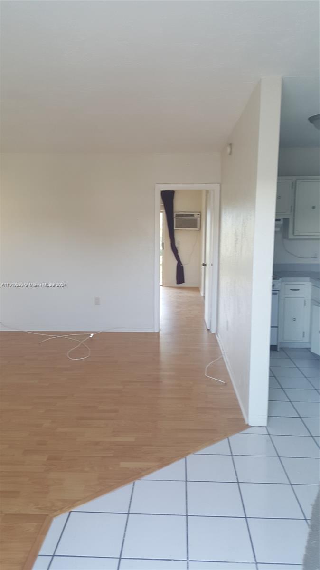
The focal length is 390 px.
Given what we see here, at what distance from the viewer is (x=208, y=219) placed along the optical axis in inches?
257

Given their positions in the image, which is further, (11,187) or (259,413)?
(11,187)

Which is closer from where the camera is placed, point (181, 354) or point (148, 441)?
point (148, 441)

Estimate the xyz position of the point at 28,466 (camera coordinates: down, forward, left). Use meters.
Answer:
(1.12, 2.39, 0.81)

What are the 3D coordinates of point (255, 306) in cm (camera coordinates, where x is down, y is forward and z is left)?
(15, 271, -67)

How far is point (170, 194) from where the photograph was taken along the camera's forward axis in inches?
356

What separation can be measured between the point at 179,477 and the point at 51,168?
422 cm

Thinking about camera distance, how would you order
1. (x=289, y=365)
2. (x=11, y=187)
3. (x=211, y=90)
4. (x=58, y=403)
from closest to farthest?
(x=211, y=90) → (x=58, y=403) → (x=289, y=365) → (x=11, y=187)

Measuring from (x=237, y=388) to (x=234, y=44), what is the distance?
2.57 metres

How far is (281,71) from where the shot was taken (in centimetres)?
242

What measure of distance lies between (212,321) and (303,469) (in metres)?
3.12

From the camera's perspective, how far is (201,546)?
1772 mm

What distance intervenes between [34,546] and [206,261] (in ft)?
18.0

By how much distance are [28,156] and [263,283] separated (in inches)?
152

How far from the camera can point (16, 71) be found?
2.44 m

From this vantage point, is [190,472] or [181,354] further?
[181,354]

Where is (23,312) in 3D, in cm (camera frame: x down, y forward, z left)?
(38, 540, 191)

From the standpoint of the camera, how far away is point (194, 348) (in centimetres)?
473

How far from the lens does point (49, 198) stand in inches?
205

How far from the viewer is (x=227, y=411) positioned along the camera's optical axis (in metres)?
3.09

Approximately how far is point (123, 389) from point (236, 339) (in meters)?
1.12

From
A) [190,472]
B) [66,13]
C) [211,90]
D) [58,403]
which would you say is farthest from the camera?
[58,403]

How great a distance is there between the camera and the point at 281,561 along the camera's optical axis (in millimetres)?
1694
